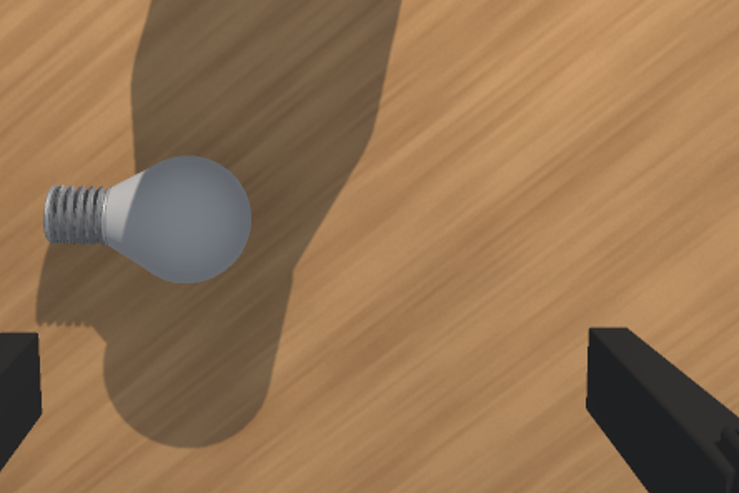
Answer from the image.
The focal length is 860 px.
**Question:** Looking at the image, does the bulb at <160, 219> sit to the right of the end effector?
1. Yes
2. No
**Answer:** 2

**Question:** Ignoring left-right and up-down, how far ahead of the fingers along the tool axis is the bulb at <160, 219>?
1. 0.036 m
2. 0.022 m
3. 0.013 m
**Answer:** 1

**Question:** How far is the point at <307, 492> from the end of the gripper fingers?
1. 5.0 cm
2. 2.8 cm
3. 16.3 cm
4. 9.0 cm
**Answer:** 4

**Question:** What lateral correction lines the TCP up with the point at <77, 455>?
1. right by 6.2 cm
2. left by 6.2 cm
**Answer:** 2

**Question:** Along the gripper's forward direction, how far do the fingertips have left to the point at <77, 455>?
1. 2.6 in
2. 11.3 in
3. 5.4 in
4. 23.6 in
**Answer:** 1

